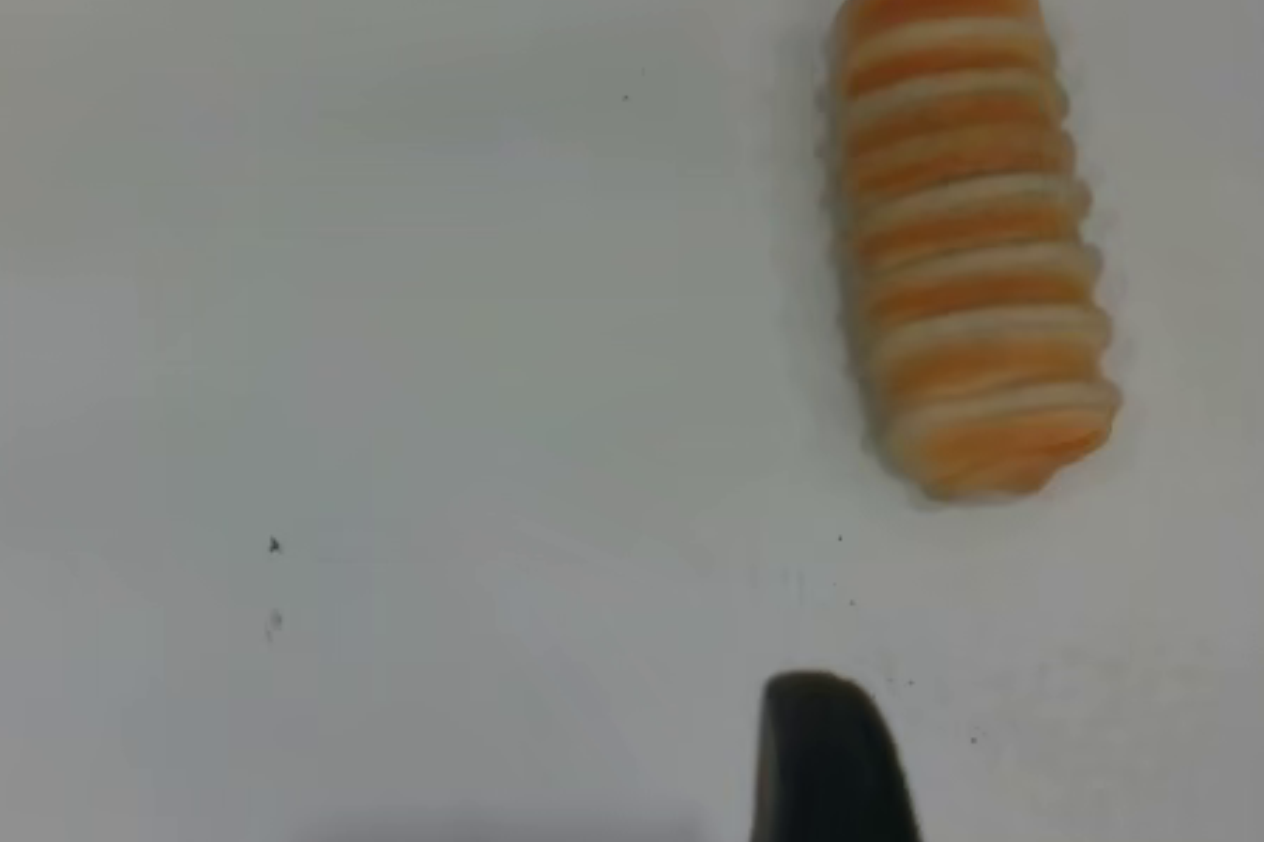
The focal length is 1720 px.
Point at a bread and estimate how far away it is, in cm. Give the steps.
Pixel: (969, 226)
Edges: (841, 246), (1084, 216)
Size in the image = sqrt((1084 - 841)^2 + (246 - 216)^2) = 245 px
True size ≈ 6.3 cm
Distance = focal length * true size / size in the image = 1720 * 6.3 / 245 = 44.2 cm
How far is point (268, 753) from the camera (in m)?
0.459
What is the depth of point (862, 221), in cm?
46.6
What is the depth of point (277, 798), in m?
0.456
